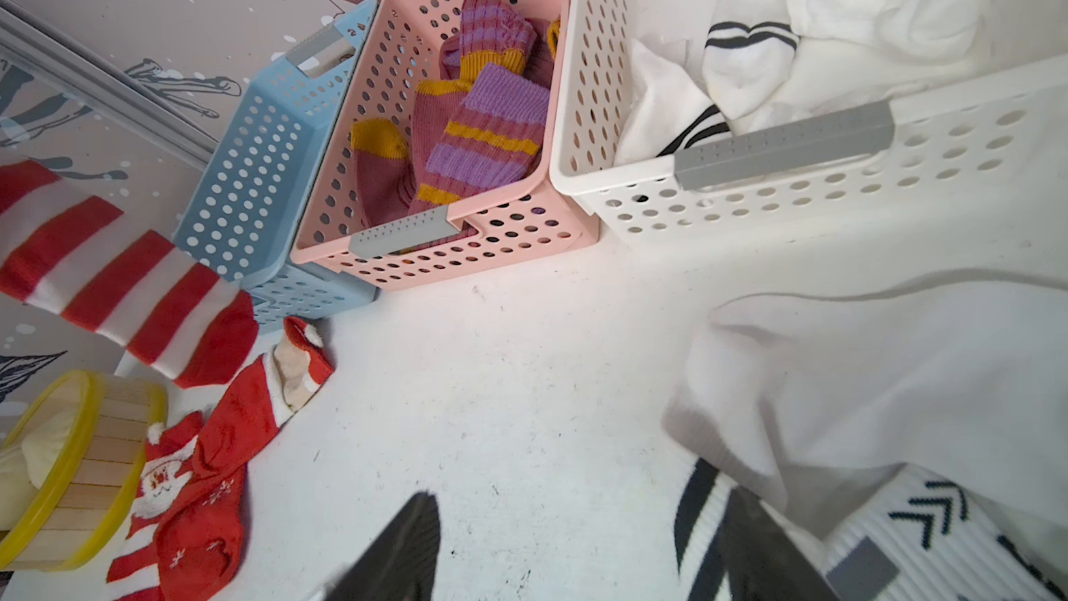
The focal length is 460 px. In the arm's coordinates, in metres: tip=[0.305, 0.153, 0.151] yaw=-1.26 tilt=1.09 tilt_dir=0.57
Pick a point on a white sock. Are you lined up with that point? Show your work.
White sock: pixel (676, 119)
Spot straight below the gripper: (721, 543)
Error right in the image ≈ 0.013 m, ignoring height (the point only appears left of the landing spot because of the viewpoint)
Error up in the image ≈ 0.216 m
Image right, in the arm's axes = (cos(yaw), sin(yaw)) = (cos(-1.26), sin(-1.26)) = (0.306, -0.952)
Image up, in the arm's axes = (-sin(yaw), cos(yaw)) = (0.952, 0.306)
Move = error right * image right + error up * image up = 0.013 * (0.306, -0.952) + 0.216 * (0.952, 0.306) = (0.210, 0.054) m
Target = tip + move = (0.305, 0.153) + (0.210, 0.054) = (0.515, 0.207) m
Length of the move = sqrt(0.210^2 + 0.054^2) = 0.217 m
Lined up (within 0.02 m)? 0.217 >= 0.02, so no
